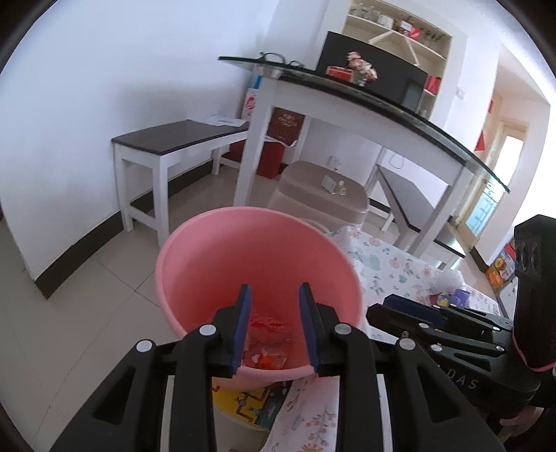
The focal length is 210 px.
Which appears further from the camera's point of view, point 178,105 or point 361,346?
point 178,105

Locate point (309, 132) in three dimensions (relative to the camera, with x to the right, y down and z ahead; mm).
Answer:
(263, -839, 1575)

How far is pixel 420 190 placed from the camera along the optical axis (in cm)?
148.1

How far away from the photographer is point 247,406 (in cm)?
27.6

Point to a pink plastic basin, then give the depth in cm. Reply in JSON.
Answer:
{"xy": [257, 250], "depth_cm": 31.3}

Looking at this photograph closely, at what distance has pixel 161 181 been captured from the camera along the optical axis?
0.633 meters

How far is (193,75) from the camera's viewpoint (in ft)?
2.725

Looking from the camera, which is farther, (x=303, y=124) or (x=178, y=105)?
(x=303, y=124)

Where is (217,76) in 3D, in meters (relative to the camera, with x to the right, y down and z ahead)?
(-0.365, -0.979, 1.010)

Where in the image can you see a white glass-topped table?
[347,104]

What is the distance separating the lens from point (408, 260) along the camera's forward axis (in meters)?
0.363

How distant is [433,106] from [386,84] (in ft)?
1.767

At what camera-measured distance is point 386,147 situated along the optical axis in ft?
1.535

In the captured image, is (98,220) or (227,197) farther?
(227,197)

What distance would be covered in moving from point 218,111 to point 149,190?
0.711 meters

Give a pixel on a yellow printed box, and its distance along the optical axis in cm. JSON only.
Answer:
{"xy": [250, 403], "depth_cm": 28.2}

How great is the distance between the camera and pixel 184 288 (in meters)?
0.253

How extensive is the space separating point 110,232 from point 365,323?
1023 millimetres

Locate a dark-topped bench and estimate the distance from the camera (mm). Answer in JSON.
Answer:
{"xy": [173, 139], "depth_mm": 681}

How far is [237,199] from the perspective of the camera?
66.2cm

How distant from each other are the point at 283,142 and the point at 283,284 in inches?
56.27
